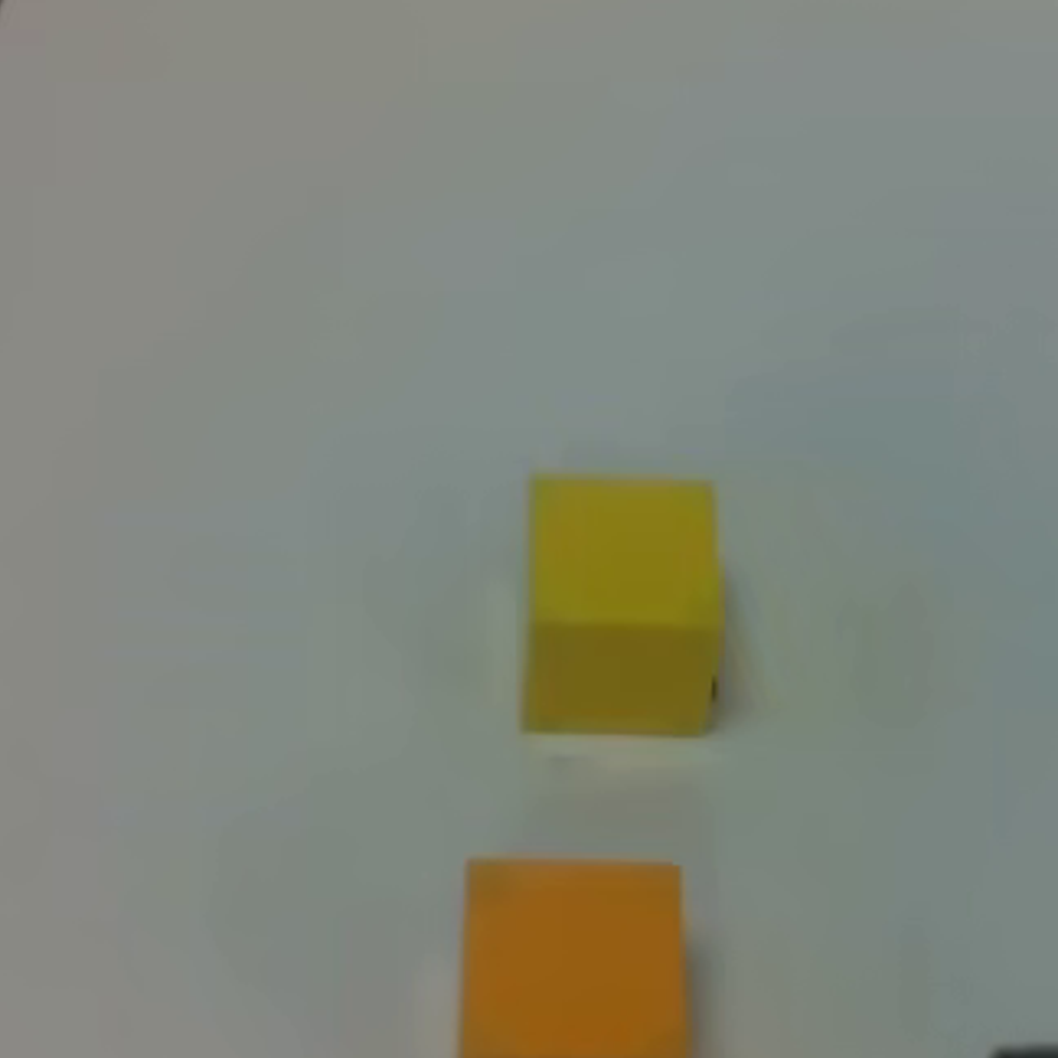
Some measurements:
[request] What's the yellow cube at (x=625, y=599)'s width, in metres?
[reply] 0.040 metres wide.
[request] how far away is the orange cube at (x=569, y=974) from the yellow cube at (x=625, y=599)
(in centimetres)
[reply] Just about 8.6 centimetres.
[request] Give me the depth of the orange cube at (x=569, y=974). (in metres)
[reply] The camera is 0.355 metres from the orange cube at (x=569, y=974).
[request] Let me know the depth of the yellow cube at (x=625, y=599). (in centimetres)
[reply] Its depth is about 40.6 centimetres.
